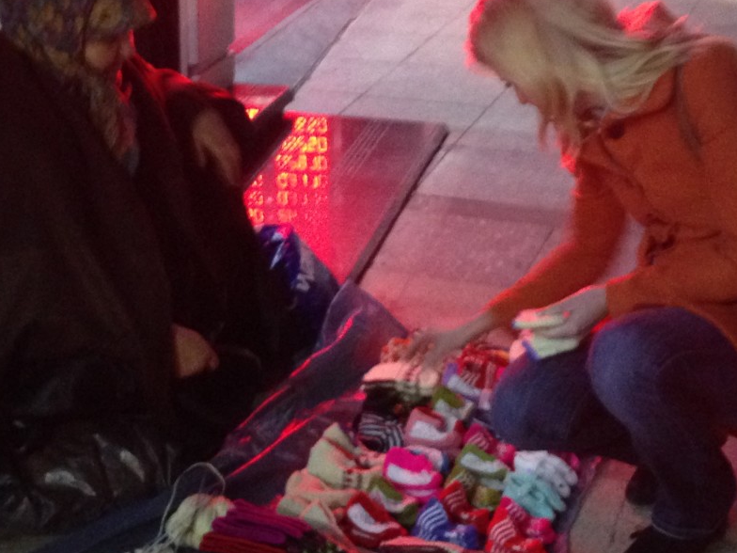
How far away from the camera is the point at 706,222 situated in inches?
105

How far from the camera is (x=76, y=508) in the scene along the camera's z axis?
302 centimetres

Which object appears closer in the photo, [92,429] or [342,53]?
[92,429]

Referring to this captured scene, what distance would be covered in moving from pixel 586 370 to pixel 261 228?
1444 millimetres

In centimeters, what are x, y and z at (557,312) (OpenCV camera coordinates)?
(40, 8, 279)

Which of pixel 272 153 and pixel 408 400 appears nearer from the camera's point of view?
pixel 408 400

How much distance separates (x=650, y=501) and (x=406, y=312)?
4.09 ft

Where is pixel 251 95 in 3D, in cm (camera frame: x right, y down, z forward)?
(-54, -83, 603)

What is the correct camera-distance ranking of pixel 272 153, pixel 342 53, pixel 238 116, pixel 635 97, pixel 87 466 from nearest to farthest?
pixel 635 97
pixel 87 466
pixel 238 116
pixel 272 153
pixel 342 53

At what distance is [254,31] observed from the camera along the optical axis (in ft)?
23.9

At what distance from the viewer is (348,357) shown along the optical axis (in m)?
3.73

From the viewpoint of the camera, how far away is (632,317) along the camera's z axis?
2718 millimetres

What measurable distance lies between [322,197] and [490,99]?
1.73 metres

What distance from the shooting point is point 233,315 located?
3.65 m

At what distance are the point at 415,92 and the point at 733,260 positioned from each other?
4019mm

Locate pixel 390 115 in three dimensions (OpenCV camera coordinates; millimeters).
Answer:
(103, -749, 6100)

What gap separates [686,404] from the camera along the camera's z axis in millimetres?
2695

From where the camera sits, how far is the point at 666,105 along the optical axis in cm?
257

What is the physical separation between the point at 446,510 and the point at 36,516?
0.94 metres

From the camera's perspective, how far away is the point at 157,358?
122 inches

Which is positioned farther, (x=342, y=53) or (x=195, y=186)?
(x=342, y=53)

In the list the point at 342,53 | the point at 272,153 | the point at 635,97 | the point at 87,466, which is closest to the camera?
the point at 635,97

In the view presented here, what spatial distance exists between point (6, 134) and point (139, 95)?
500mm
